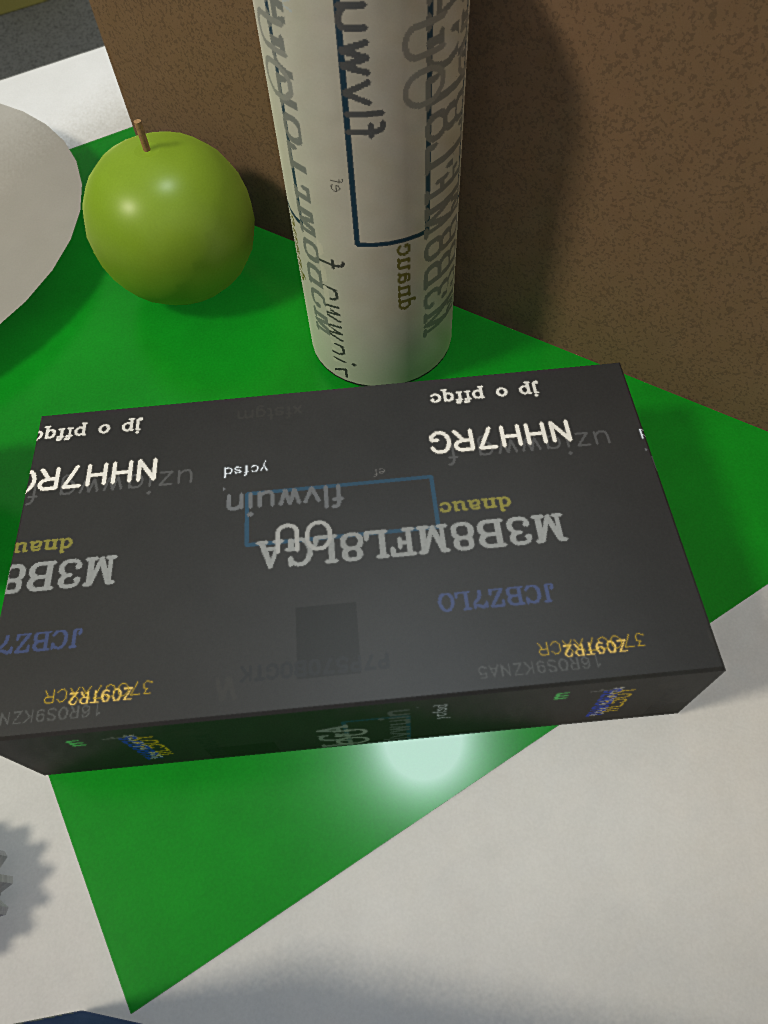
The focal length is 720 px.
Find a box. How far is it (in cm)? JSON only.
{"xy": [344, 573], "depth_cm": 18.4}
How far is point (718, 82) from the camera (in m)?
0.176
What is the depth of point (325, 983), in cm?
17.1
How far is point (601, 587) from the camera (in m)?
0.179
